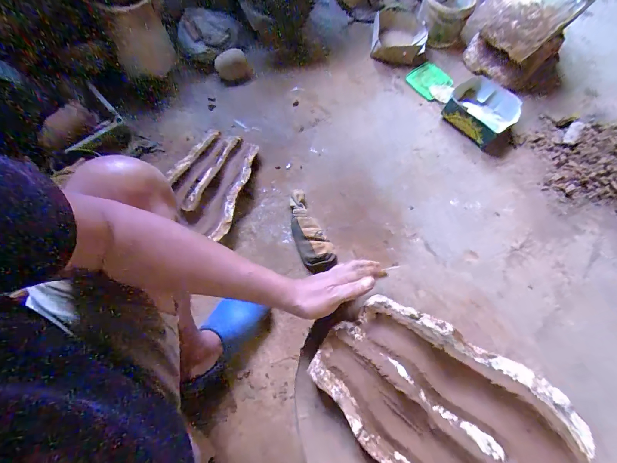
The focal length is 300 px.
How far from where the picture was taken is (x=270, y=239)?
838 millimetres

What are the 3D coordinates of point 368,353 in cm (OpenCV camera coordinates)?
(8.6, 17.4, 42.1)

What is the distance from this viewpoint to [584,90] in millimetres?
1202

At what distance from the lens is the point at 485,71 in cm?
102.8

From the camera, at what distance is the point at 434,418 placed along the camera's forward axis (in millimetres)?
403

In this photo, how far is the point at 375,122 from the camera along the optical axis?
1.085m

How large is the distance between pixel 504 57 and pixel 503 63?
0.075 feet

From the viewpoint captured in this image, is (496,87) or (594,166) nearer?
(594,166)

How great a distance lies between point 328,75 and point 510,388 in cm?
95.3

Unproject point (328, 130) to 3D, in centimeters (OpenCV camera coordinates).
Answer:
(7.0, -35.4, 103.0)

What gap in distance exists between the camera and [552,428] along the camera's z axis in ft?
1.255

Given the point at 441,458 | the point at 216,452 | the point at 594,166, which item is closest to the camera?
the point at 441,458

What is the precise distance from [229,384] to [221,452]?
0.128 meters

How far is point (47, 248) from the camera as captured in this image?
0.293m

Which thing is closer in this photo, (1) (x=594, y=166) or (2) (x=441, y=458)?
(2) (x=441, y=458)

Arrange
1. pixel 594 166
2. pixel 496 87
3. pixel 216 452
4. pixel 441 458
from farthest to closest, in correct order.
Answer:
pixel 496 87 > pixel 594 166 > pixel 216 452 > pixel 441 458

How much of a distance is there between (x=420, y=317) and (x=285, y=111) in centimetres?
83.1

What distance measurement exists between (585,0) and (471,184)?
56.7 cm

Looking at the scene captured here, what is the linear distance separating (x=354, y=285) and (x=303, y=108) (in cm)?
77.3

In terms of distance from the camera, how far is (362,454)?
16.31 inches

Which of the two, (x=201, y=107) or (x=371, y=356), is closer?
(x=371, y=356)

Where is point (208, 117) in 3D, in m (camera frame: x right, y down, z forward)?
(-0.347, -0.394, 1.022)

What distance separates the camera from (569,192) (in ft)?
2.927
